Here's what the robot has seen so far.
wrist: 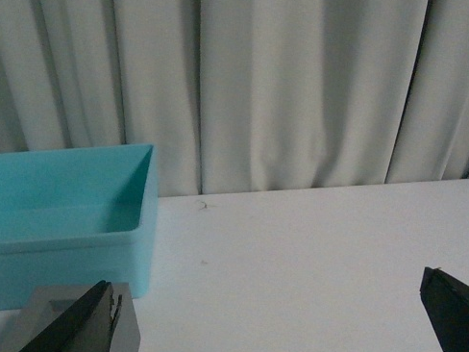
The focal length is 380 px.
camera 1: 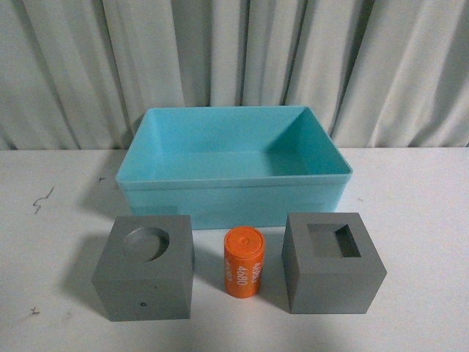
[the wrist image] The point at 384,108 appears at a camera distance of 59.7 centimeters.
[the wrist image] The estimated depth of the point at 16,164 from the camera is 58.4 centimeters.
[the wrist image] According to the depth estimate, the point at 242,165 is 63.7 centimeters from the camera.
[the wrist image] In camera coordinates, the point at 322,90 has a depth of 59.4 centimeters.
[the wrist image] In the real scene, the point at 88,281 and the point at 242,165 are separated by 31.2 centimeters, point to point.
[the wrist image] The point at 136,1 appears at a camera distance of 49.1 centimeters.
